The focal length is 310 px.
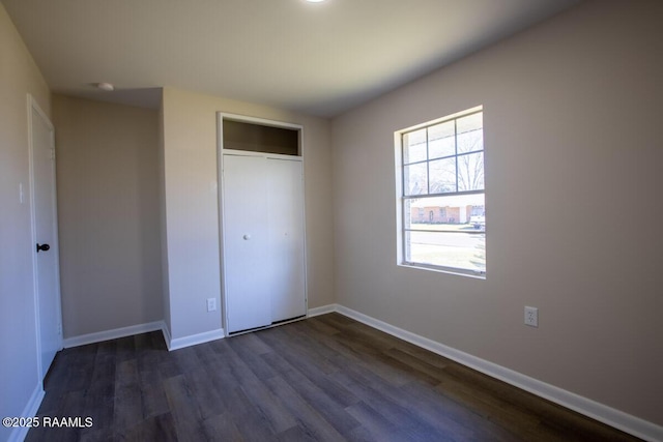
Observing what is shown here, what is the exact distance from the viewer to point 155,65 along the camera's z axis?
2.49 meters

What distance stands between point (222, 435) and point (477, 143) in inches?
104

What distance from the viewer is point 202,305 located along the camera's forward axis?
3133 millimetres

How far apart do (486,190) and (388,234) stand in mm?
1086

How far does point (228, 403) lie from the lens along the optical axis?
82.6 inches

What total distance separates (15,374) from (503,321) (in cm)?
304

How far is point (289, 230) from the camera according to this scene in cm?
371

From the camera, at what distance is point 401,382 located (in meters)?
2.29

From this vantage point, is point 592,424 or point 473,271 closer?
point 592,424

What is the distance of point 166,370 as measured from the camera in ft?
8.43

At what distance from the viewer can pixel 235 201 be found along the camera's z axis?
3311mm

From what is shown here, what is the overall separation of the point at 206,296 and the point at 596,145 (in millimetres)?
3320

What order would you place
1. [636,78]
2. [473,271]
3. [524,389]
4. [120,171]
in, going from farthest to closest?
[120,171] → [473,271] → [524,389] → [636,78]

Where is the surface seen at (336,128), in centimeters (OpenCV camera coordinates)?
(6, -116, 394)

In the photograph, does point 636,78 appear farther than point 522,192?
No

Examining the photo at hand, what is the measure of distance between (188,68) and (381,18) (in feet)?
5.27

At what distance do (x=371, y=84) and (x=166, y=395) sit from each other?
3.03 metres

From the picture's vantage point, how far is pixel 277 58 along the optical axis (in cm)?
242

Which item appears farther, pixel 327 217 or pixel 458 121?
pixel 327 217

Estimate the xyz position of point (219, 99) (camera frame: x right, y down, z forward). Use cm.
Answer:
(-115, -125, 322)

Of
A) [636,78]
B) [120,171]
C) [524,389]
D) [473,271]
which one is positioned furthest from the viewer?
[120,171]

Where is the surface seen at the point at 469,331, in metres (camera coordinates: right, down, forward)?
(1.10, 0.88, 2.49)

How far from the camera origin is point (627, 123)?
170cm
